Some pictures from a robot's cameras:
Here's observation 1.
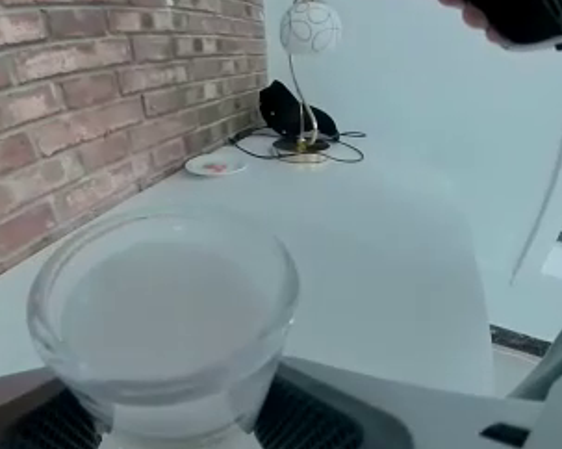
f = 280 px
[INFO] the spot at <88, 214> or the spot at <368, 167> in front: The spot at <88, 214>.
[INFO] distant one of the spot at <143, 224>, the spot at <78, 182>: The spot at <78, 182>.
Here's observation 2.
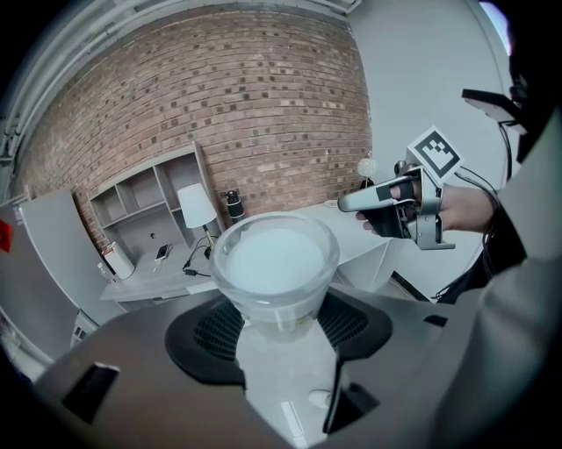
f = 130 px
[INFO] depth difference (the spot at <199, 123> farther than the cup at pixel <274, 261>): 529 mm.
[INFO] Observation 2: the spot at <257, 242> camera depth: 72 mm.
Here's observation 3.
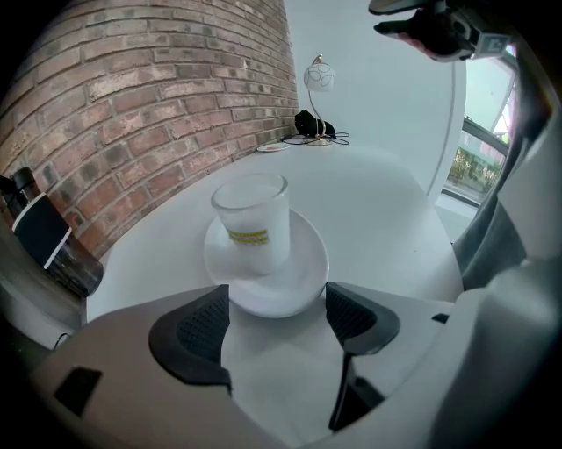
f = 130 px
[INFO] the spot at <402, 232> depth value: 148 mm.
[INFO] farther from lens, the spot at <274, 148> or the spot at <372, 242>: The spot at <274, 148>.
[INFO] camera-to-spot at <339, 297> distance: 71 mm.
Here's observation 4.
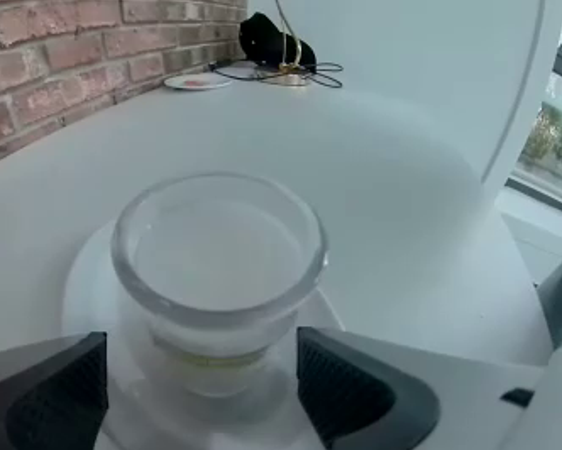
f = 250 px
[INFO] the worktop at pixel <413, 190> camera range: 279 mm.
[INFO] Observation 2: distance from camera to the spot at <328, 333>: 72 mm.
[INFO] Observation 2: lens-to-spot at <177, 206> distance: 681 mm.
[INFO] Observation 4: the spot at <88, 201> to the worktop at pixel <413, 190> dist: 328 mm.
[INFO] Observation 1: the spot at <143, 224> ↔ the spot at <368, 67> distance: 1046 mm.
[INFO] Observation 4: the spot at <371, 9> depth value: 726 mm.
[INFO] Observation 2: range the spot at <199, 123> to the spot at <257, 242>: 904 mm.
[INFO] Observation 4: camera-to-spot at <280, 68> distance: 606 mm.
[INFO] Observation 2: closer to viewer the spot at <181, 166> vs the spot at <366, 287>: The spot at <181, 166>.
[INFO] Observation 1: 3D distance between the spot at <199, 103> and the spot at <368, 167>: 443 mm.
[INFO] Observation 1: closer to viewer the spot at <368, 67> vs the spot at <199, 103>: The spot at <199, 103>.
